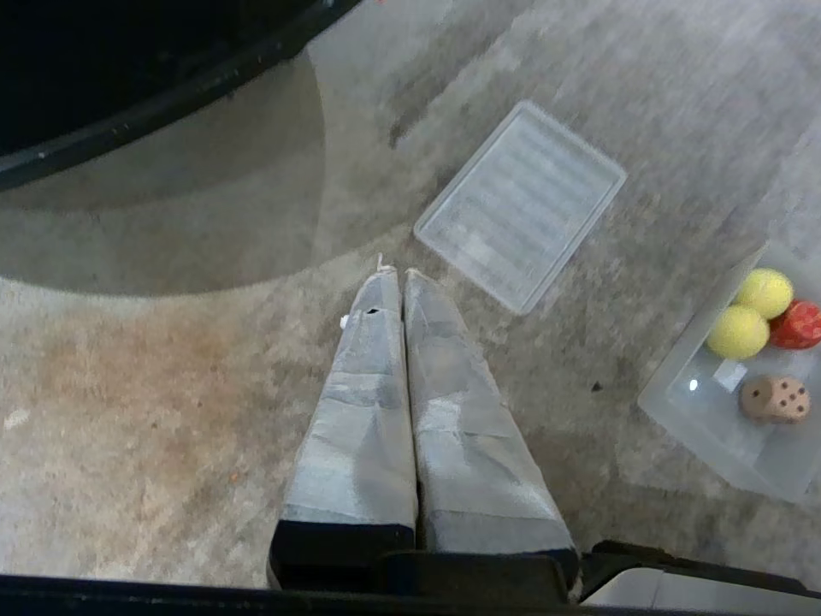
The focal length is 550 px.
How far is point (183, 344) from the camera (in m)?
0.66
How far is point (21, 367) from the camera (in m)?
0.64
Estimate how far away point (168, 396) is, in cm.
64.6
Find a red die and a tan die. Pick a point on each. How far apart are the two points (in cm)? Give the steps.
Red die: pixel (798, 325), depth ≈ 67.4 cm
Tan die: pixel (776, 399), depth ≈ 65.0 cm
Gap in the image plane ≈ 9.9 cm
Depth gap = 67.4 − 65.0 = 2.4 cm
Total distance = √(gap in the image plane² + depth gap²) = √(9.9² + 2.4²) = 10.2 cm
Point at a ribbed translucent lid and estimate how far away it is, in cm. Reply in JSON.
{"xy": [519, 204], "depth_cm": 74.6}
